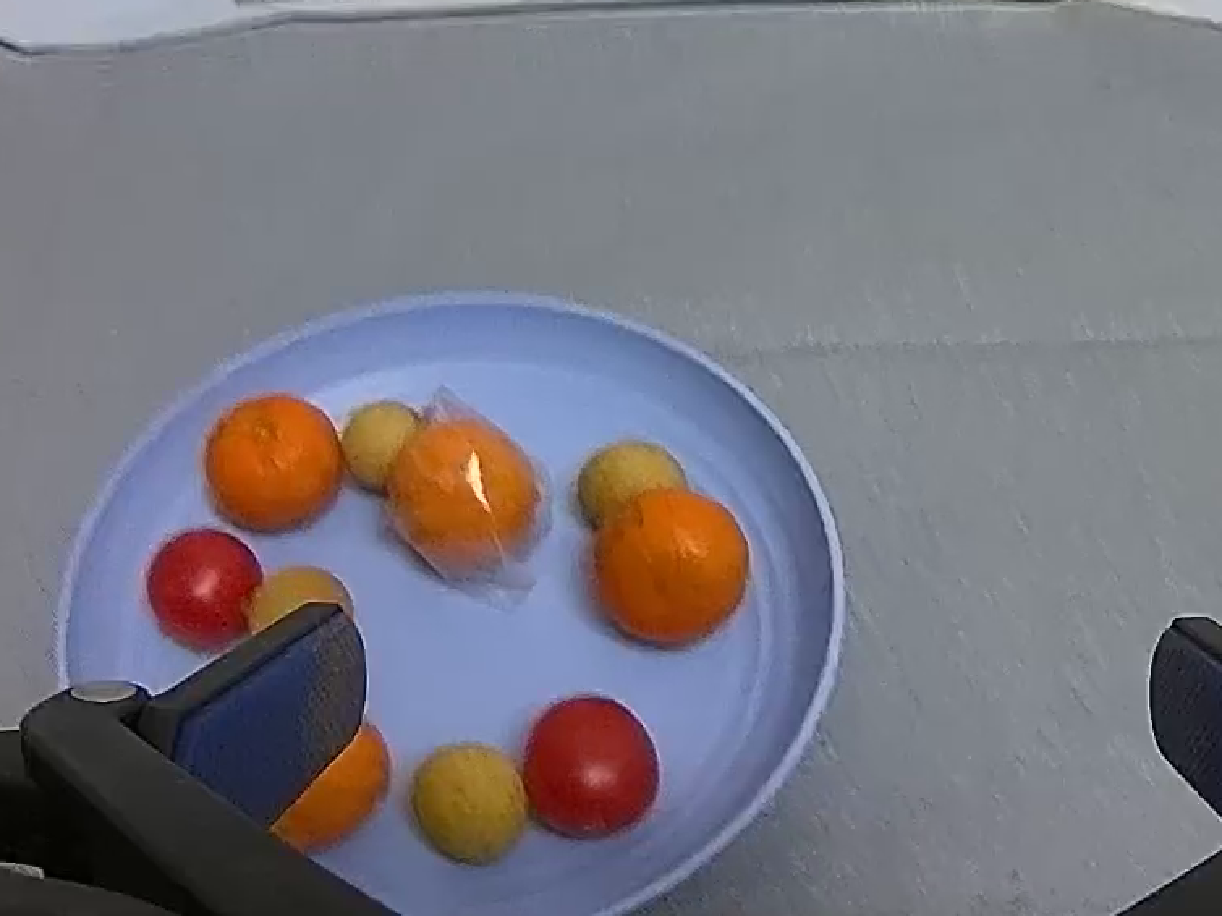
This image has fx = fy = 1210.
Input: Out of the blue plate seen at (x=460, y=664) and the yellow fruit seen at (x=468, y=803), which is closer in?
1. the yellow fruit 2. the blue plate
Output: 1.
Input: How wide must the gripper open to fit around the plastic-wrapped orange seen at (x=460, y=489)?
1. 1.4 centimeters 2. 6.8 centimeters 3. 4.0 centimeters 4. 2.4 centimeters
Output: 3.
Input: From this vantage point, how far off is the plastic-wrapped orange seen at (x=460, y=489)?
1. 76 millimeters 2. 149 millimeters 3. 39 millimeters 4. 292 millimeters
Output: 4.
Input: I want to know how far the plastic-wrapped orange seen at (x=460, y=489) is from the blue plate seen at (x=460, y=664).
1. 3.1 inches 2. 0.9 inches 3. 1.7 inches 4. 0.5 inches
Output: 3.
